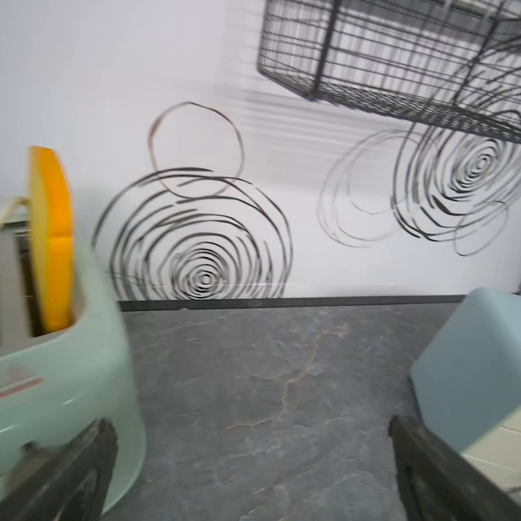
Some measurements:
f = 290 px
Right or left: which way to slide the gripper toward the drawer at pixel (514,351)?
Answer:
right
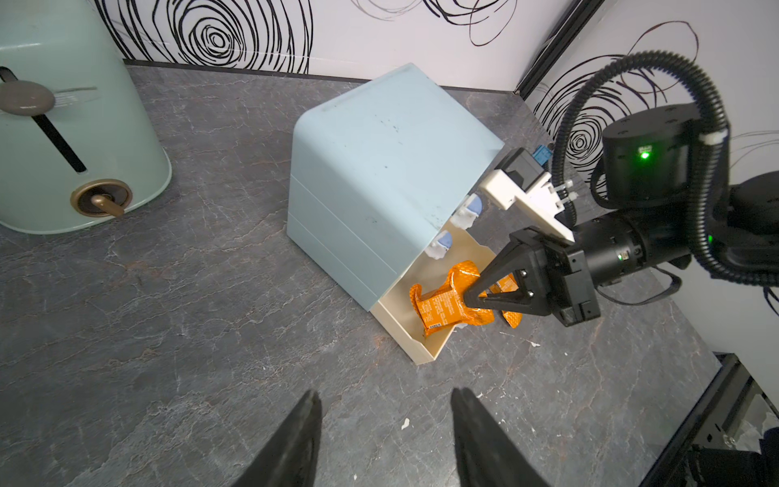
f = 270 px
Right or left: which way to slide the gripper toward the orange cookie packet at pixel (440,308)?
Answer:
right
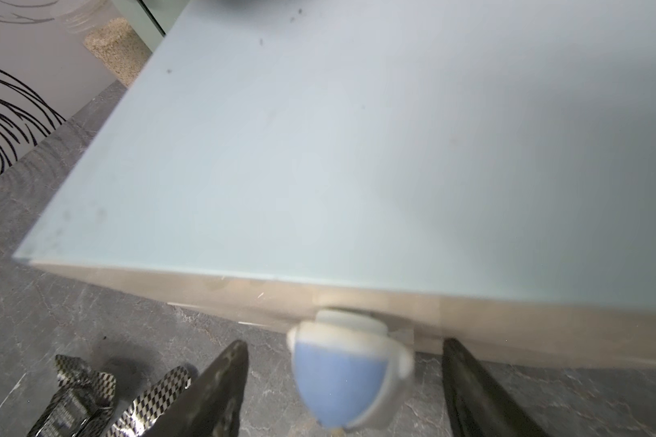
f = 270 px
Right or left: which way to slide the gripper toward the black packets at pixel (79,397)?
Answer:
left
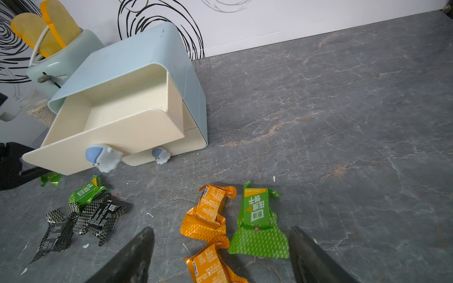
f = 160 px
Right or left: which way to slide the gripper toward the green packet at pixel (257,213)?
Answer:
right
